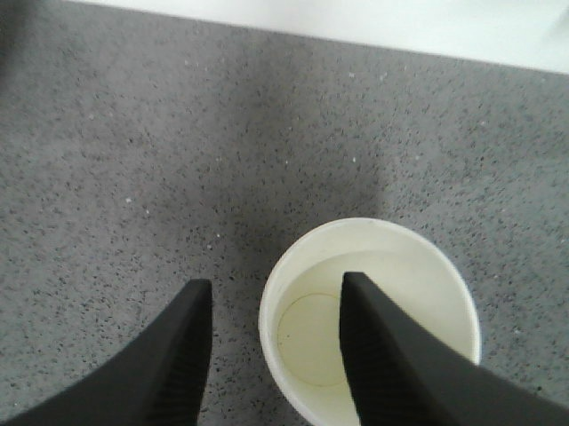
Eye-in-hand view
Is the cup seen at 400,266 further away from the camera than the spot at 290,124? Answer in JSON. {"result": false}
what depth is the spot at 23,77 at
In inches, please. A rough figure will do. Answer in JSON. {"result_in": 14}
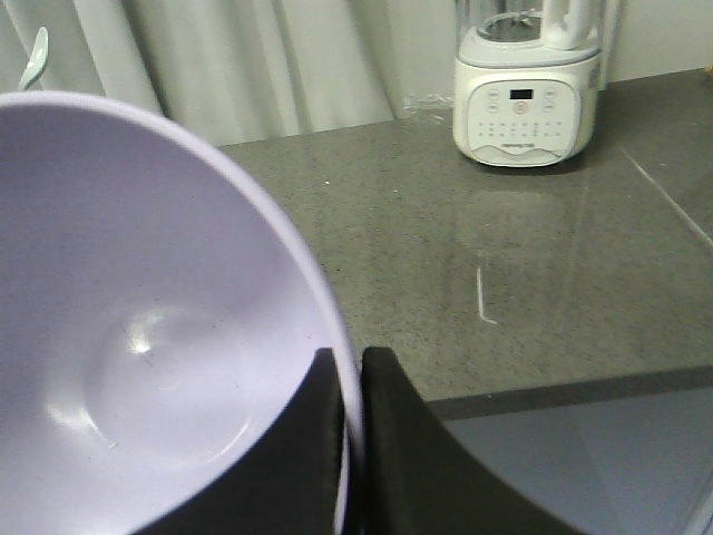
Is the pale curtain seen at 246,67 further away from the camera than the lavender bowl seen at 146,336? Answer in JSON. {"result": true}
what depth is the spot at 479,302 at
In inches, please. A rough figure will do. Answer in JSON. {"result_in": 25}
